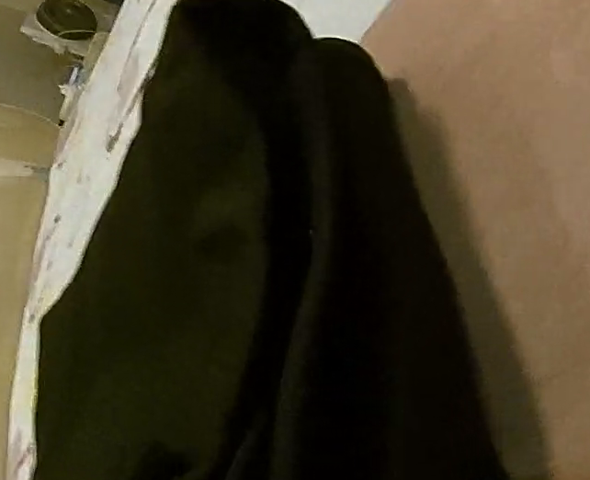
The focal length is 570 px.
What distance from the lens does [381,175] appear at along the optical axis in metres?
0.124

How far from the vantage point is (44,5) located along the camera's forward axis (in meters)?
2.547

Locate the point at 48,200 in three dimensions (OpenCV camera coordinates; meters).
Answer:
(-0.760, -0.135, 1.628)

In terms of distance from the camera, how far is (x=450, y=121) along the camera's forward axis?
0.452 feet

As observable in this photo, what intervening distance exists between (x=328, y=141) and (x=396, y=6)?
84mm

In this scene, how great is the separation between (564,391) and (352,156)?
2.63 inches

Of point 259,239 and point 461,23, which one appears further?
point 461,23

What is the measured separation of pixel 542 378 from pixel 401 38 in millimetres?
117

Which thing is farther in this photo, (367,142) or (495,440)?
(367,142)

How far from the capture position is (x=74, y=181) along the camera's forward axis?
3.433 feet

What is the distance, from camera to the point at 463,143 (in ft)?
0.431

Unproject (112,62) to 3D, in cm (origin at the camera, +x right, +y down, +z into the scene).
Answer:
(-39.0, -38.6, 112.9)

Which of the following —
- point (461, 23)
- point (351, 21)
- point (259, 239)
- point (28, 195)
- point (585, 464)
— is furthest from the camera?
point (28, 195)

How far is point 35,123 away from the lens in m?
1.941

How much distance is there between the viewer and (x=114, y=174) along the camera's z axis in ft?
2.029

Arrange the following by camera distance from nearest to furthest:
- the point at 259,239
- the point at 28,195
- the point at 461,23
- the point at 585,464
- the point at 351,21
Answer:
the point at 585,464 → the point at 259,239 → the point at 461,23 → the point at 351,21 → the point at 28,195

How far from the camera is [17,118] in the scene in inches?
75.69

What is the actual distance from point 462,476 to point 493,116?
0.080 metres

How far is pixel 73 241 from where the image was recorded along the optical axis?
0.839 meters

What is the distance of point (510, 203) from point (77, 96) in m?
2.088

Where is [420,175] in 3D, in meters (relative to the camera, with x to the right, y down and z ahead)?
(0.032, -0.017, 0.143)

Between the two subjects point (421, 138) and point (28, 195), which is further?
point (28, 195)
